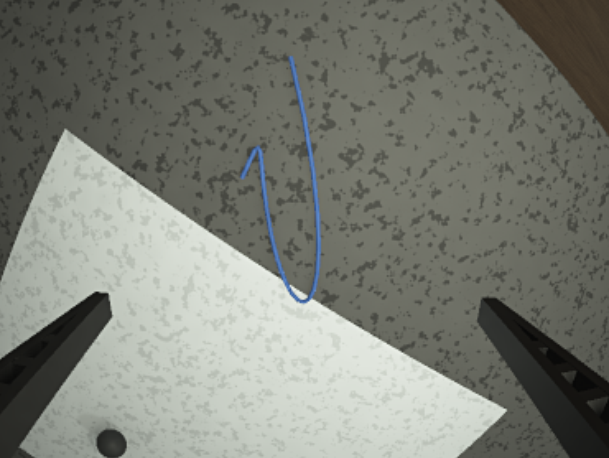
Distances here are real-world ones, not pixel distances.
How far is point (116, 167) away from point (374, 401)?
328mm

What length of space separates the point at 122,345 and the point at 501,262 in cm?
36.6

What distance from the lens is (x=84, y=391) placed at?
406 mm

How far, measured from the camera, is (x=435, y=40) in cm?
30.7

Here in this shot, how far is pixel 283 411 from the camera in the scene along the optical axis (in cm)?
41.0

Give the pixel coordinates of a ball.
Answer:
(111, 443)

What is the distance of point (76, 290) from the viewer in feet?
1.210

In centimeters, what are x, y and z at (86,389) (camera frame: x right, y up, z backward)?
(-23.4, -18.0, -40.6)

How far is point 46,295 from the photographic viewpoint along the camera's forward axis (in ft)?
1.218

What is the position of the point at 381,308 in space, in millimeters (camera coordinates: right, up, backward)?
(68, -72, -375)

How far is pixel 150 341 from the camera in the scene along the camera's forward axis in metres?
0.385

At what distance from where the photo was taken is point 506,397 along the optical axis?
415 millimetres

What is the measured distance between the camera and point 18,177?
33.5cm
